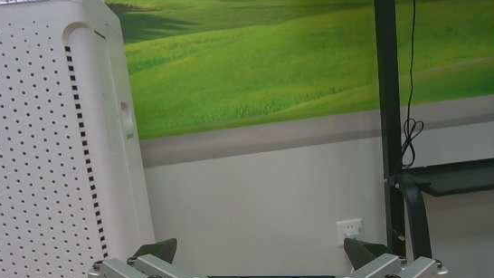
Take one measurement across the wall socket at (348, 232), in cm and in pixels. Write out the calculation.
Actual size: about 8.0 cm
Endpoints: (337, 233), (361, 231)
Size in pixels = sqrt((361 - 337)^2 + (233 - 231)^2) = 24 px
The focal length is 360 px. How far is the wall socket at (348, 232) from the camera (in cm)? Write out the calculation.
Depth = focal length * actual size / size in pixels = 360 * 8.0 / 24 = 120.0 cm
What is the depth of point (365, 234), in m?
1.165
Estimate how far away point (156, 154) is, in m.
1.075
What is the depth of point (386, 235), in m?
1.175
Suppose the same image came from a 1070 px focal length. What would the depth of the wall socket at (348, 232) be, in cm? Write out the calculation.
Depth = focal length * actual size / size in pixels = 1070 * 8.0 / 24 = 356.7 cm
